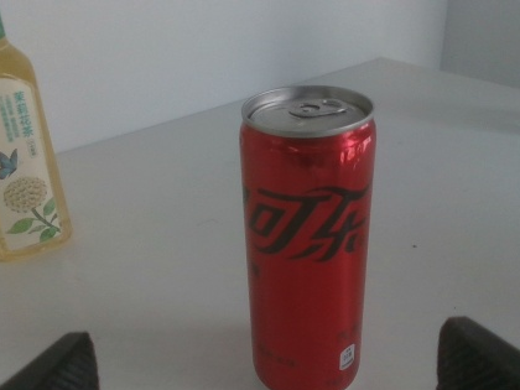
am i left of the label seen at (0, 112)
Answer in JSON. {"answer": false}
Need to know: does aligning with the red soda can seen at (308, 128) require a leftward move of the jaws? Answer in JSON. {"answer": false}
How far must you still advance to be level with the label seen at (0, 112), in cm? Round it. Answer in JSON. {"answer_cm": 25}
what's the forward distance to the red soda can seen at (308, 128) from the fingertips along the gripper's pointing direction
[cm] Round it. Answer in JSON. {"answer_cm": 11}
